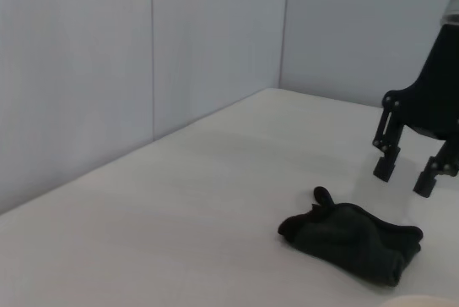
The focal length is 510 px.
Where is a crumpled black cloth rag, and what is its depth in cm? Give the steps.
Location: (351, 240)
Endpoints: (298, 215), (410, 262)
Apparent span = sqrt((410 - 298)^2 + (262 - 215)^2) = 121 px
True span: about 11.3 cm
Distance from the camera = focal length * true span / apparent span = 510 * 11.3 / 121 = 47.6 cm
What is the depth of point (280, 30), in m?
0.990
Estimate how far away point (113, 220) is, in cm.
50.5
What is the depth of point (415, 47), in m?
0.901
